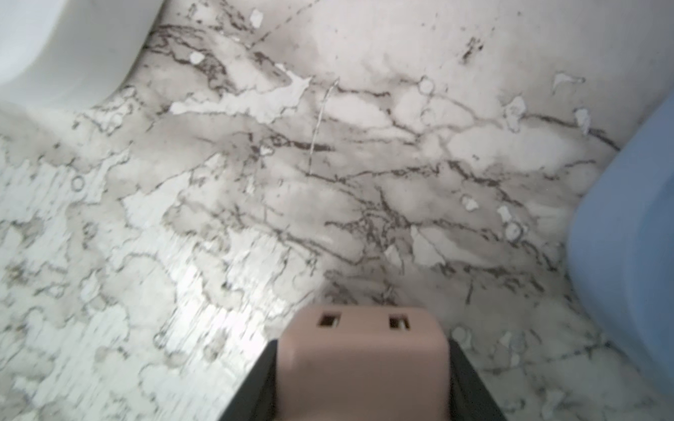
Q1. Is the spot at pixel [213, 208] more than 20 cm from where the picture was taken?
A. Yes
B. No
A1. B

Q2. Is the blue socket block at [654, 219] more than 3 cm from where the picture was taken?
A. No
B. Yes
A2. B

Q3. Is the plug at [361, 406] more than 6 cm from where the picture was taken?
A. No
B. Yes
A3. B

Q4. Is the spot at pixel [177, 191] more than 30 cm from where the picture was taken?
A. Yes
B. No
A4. B

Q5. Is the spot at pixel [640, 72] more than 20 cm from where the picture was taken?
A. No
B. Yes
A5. A

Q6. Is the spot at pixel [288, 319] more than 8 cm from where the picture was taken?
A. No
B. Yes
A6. B

